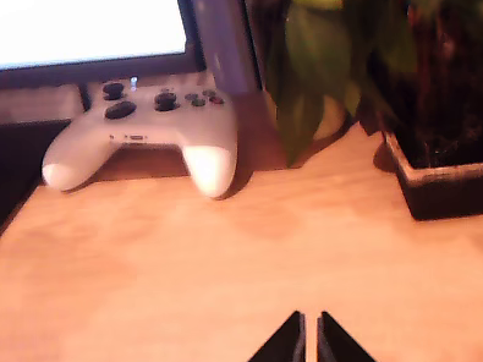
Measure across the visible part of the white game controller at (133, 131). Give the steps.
Real size ≈ 14.2 cm
Edge pixels: (65, 128), (238, 137)
Size in the image = √((238 − 65)² + (137 − 128)²) = 173 px
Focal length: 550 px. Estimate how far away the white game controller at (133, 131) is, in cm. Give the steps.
Depth = focal length × real size / size in the image = 550 × 14.2 / 173 = 45.1 cm
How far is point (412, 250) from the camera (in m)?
0.340
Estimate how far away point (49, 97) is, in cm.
52.2
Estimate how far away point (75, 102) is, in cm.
52.3
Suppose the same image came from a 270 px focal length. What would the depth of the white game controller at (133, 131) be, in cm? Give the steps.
Depth = focal length × real size / size in the image = 270 × 14.2 / 173 = 22.2 cm
